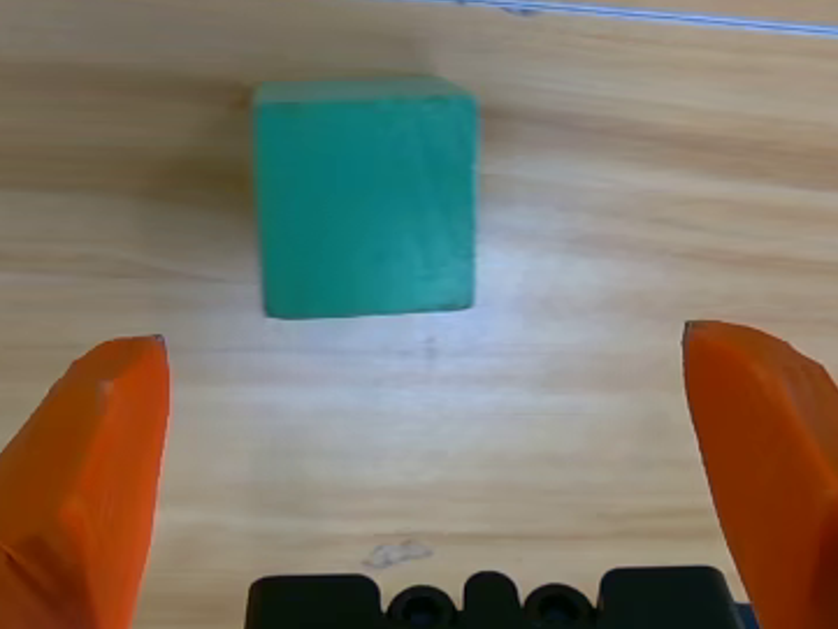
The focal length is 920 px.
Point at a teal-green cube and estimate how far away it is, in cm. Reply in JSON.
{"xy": [365, 198], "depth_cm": 16.3}
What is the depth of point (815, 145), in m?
0.212
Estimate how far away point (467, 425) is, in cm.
22.8
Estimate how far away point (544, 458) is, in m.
0.233
